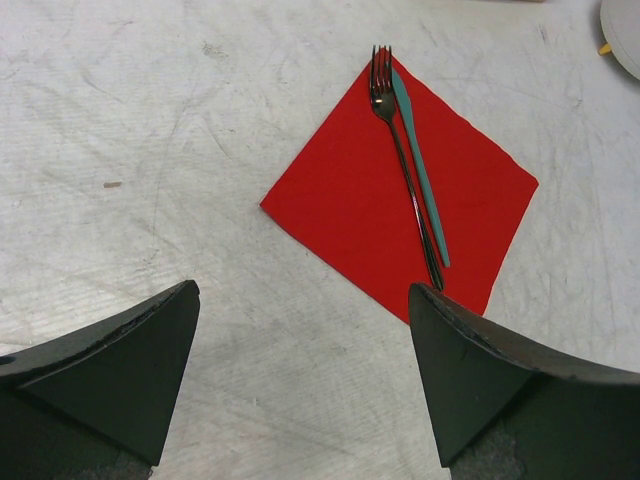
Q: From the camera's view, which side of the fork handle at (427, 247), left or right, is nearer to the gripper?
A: left
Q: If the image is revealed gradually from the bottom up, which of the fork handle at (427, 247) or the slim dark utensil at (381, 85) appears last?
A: the slim dark utensil
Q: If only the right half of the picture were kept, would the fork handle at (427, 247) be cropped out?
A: no
